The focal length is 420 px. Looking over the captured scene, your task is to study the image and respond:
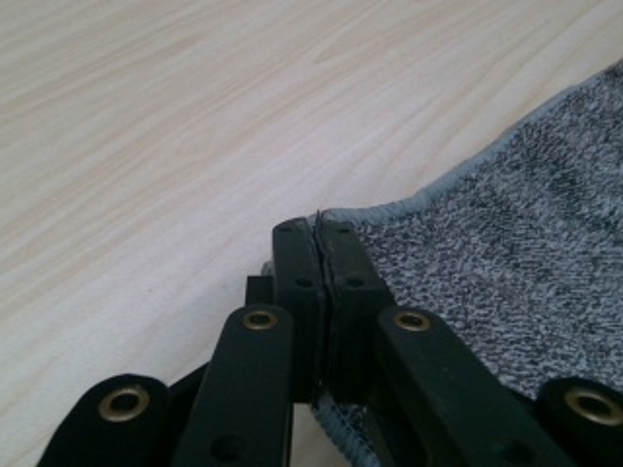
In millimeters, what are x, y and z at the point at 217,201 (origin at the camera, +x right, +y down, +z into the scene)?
(-41, -14, 178)

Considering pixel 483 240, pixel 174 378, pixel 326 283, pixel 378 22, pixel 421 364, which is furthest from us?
pixel 378 22

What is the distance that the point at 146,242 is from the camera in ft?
0.555

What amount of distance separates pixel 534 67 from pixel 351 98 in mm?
92

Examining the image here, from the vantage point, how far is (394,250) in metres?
0.168

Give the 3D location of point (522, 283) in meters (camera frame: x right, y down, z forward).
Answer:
(0.077, 0.018, 0.162)

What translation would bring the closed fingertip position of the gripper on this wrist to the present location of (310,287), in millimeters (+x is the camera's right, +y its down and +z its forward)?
(0, 3, -30)

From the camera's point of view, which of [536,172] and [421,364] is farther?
[536,172]

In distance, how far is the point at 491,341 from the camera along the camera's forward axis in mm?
144

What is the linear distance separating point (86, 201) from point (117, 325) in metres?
0.060

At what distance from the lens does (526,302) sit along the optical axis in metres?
0.156

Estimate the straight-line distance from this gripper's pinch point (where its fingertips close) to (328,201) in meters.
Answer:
0.069

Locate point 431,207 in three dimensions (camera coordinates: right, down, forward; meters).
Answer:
(0.048, -0.011, 0.177)

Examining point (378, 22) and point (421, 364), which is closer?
point (421, 364)

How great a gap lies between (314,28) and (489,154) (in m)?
0.113

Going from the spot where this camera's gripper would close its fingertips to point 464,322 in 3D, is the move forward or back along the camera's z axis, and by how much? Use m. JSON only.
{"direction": "forward", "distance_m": 0.036}

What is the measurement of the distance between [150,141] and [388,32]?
0.135 metres

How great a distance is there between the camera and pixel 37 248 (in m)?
0.167

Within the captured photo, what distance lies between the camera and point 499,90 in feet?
0.683

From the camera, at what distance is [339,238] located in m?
0.106

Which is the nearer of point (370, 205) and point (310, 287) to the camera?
point (310, 287)

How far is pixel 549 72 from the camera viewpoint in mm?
214

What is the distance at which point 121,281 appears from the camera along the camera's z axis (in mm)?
161

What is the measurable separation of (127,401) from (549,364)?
0.130 metres

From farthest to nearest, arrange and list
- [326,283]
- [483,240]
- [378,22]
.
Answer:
[378,22], [483,240], [326,283]

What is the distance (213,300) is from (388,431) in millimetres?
100

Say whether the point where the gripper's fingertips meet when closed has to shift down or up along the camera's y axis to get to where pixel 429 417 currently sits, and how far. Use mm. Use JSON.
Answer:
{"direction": "down", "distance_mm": 17}
